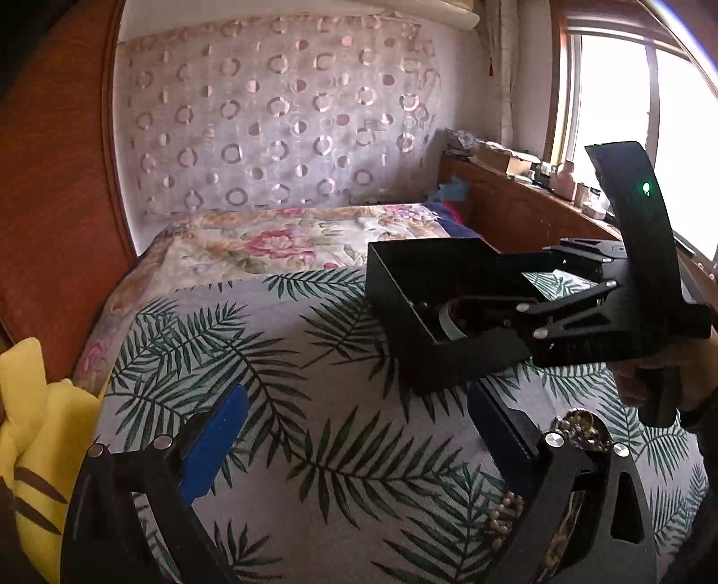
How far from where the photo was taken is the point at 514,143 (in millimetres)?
1620

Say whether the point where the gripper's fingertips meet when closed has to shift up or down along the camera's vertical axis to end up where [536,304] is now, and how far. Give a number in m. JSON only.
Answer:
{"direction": "up", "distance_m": 0.036}

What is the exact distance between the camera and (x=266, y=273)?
2.655ft

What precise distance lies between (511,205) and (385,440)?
1716 mm

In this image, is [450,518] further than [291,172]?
No

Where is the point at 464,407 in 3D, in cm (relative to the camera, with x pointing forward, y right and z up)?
(18.0, 7.7, -7.4)

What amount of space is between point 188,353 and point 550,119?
226.7cm

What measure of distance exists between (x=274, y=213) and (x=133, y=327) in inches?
43.22

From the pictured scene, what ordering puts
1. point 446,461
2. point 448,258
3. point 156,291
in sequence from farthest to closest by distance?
point 156,291 > point 448,258 > point 446,461

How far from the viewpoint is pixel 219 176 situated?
1594 mm

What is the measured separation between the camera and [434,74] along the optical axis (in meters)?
1.498

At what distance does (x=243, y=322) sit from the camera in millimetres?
237

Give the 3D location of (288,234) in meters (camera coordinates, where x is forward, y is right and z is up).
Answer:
(1.072, -0.283, 0.288)

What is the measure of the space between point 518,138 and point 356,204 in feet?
4.705

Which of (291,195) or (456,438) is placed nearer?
(456,438)

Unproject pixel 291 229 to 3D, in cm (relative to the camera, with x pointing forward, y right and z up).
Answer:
(111.0, -28.2, 32.1)

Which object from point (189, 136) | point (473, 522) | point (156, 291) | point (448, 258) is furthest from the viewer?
point (189, 136)

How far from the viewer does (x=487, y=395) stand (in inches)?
3.69

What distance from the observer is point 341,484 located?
0.445 feet

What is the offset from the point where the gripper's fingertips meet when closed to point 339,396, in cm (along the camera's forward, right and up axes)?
(5.4, -1.3, -2.9)

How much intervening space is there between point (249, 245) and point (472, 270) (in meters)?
0.897

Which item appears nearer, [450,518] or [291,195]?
[450,518]

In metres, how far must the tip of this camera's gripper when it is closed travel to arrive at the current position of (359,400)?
0.062

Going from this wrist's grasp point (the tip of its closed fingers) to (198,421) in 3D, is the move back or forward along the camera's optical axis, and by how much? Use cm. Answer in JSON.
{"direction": "back", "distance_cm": 5.4}

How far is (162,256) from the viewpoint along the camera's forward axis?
0.819 m

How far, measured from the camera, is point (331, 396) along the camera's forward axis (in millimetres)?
185
